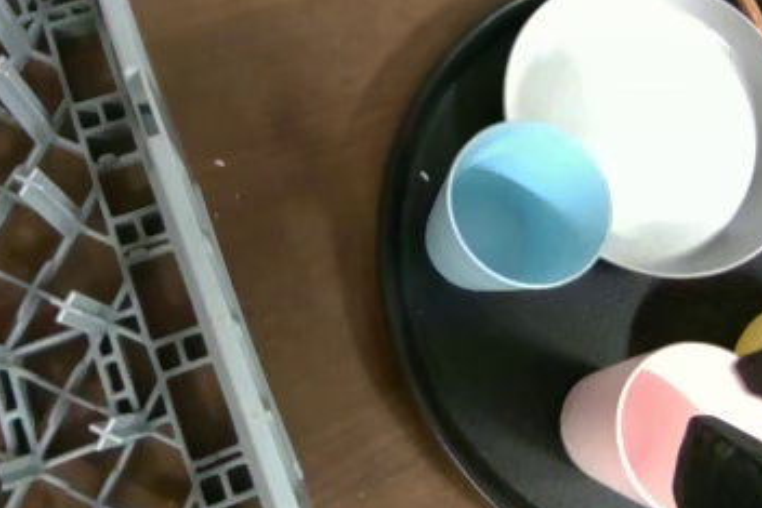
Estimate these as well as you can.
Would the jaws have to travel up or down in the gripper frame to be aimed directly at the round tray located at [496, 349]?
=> down
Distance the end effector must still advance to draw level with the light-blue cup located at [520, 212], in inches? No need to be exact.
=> 10
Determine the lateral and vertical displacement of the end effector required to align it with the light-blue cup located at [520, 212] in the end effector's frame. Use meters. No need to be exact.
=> right 0.09, down 0.09
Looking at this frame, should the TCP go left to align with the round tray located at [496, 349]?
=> no
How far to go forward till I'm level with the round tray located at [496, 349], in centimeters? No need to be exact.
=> 24
